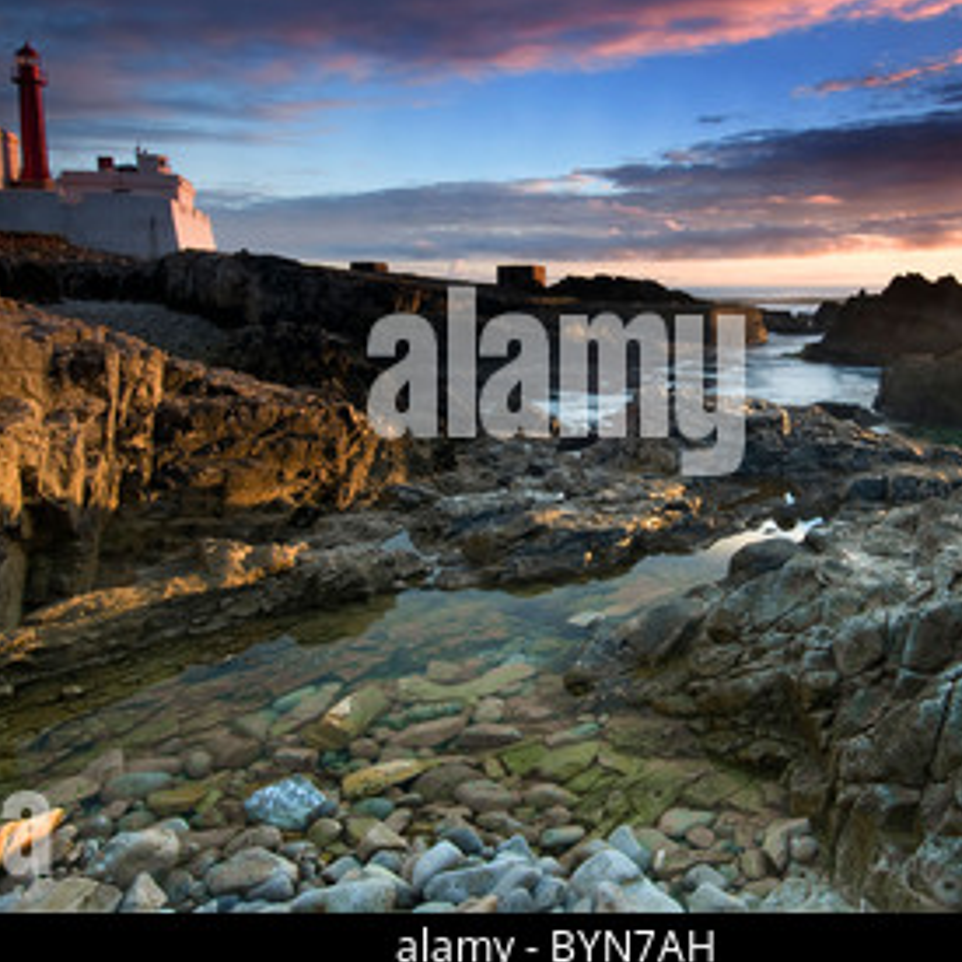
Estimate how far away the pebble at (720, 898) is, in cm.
453.1
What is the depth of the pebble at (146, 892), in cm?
466.4
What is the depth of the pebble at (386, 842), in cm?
525.8
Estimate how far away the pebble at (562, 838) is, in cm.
540.2
